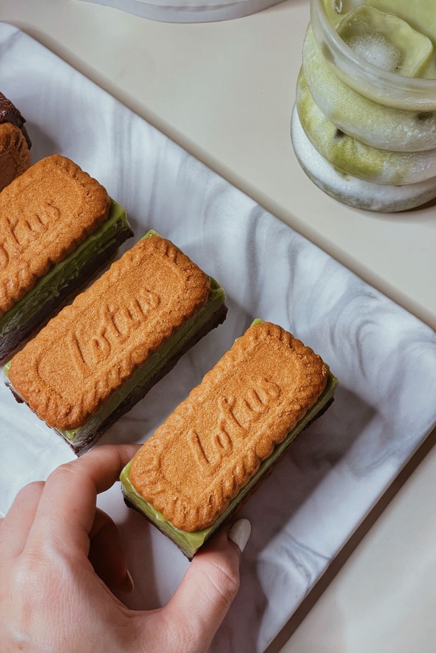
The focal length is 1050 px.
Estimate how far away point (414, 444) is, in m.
0.275
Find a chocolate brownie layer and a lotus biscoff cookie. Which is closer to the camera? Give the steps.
Chocolate brownie layer: pixel (143, 388), depth ~ 28.6 cm
Lotus biscoff cookie: pixel (226, 434), depth ~ 25.9 cm
Compare the depths: 25.9 < 28.6
Closer to the camera: lotus biscoff cookie
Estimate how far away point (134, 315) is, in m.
0.273
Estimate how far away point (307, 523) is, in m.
0.273
